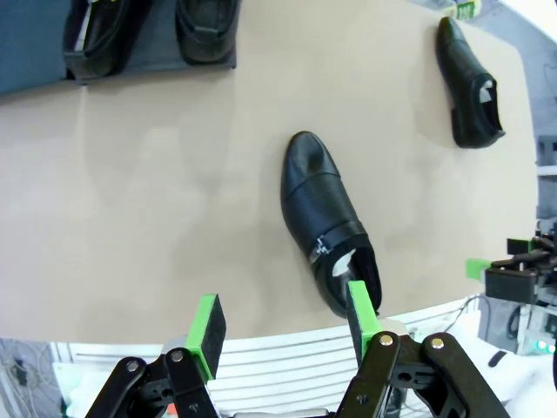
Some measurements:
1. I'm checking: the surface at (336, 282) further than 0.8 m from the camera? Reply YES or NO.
NO
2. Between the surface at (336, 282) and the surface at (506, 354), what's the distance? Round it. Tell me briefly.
Straight line: 0.48 m.
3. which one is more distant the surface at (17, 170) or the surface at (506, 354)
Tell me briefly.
Probably the surface at (506, 354).
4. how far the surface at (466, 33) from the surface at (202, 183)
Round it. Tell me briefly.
Roughly 0.63 m.
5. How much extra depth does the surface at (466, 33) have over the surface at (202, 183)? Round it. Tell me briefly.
The gap is 0.10 m.
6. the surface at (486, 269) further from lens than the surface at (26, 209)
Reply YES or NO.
NO
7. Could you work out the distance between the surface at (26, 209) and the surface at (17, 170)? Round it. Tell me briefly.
Best guess: 0.06 m.
